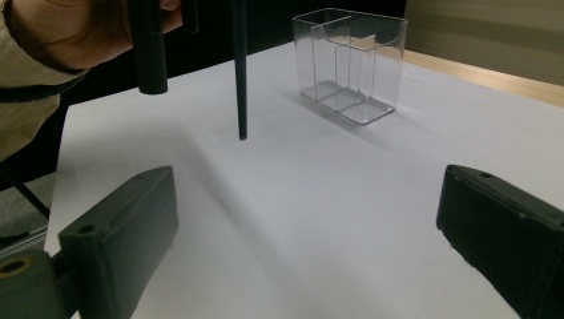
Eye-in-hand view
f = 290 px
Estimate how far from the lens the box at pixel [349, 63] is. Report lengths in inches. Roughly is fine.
approximately 12 inches
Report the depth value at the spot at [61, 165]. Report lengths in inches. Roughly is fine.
approximately 13 inches
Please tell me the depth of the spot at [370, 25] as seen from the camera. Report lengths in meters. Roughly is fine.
approximately 0.32 meters
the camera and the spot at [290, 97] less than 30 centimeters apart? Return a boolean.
false
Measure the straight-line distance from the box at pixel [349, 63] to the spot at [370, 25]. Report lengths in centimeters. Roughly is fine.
approximately 7 centimeters
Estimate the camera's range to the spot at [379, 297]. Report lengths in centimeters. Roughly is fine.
approximately 17 centimeters
